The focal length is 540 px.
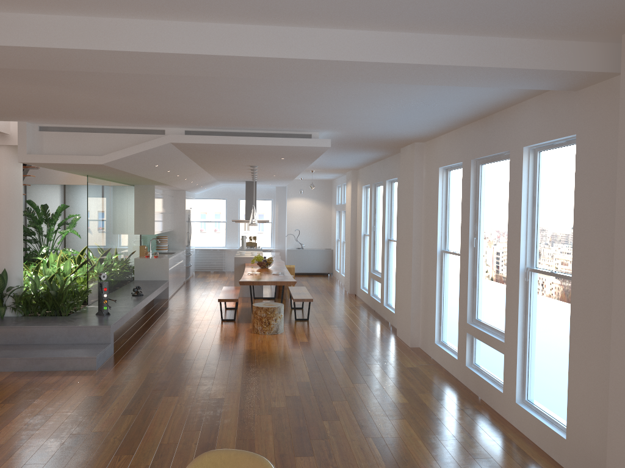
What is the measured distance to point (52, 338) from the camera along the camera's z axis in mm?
6461

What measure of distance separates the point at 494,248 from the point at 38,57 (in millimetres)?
4037

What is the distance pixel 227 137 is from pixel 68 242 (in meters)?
6.72

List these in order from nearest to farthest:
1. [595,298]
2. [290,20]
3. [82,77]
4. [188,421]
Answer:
[290,20] → [595,298] → [82,77] → [188,421]

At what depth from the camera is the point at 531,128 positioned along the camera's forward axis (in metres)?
4.30

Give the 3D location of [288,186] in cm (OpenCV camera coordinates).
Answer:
(-69, -136, 1554)

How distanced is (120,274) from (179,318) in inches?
64.5

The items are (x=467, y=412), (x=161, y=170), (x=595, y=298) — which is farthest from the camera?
(x=161, y=170)

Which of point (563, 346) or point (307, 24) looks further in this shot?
point (563, 346)

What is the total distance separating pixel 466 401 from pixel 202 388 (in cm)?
256

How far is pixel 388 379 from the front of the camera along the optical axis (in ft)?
19.0

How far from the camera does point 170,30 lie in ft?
9.64

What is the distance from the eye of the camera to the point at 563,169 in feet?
13.3

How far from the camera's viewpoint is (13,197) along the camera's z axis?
22.9ft

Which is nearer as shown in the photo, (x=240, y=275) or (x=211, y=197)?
(x=240, y=275)

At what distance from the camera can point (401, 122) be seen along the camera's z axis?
18.1 ft

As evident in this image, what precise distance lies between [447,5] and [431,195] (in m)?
4.23

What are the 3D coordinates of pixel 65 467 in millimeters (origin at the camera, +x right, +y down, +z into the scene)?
(-1686, 1599, 3697)

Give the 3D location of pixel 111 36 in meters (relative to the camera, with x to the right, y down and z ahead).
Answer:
(-1.08, -1.06, 2.91)

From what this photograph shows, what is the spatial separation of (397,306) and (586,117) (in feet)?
15.3

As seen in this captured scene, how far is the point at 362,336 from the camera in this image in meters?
7.76

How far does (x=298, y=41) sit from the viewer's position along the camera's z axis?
3009 millimetres
